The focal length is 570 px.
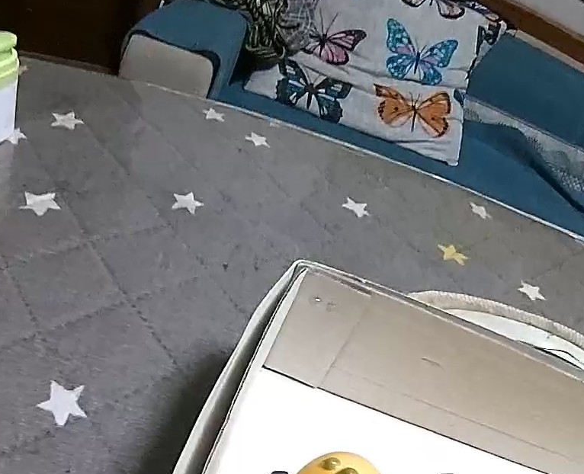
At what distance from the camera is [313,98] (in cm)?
146.6

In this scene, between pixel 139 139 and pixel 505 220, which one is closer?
pixel 139 139

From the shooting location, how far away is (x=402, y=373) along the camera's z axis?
0.261 m

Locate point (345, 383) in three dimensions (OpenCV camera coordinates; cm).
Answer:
(2.6, 7.2, 27.1)

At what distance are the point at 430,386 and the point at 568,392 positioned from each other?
7.0 centimetres

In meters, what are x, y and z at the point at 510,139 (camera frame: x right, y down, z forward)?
(0.696, -0.338, 1.744)

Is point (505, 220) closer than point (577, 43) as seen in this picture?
Yes

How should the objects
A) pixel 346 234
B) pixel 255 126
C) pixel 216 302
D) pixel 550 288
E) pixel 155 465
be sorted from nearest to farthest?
pixel 155 465
pixel 216 302
pixel 346 234
pixel 550 288
pixel 255 126

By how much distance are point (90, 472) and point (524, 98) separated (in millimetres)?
1849

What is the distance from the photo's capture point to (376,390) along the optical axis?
26.9 cm

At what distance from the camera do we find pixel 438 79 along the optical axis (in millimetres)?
1524

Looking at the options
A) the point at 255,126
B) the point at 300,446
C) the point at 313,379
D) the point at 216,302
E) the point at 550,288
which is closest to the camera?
the point at 300,446

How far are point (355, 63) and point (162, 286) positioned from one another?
4.269 feet

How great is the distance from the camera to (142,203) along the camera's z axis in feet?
1.221

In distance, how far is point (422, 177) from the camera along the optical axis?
0.546 m

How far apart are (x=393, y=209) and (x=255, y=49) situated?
1.062 m

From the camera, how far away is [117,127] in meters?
0.450

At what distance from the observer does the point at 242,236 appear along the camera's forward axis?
375 millimetres

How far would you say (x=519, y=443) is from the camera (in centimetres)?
26.6

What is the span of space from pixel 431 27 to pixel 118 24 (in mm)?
1213

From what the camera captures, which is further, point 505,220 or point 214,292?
point 505,220

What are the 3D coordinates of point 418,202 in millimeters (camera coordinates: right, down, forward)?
(111, -32, 498)

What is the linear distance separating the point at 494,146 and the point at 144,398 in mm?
1691
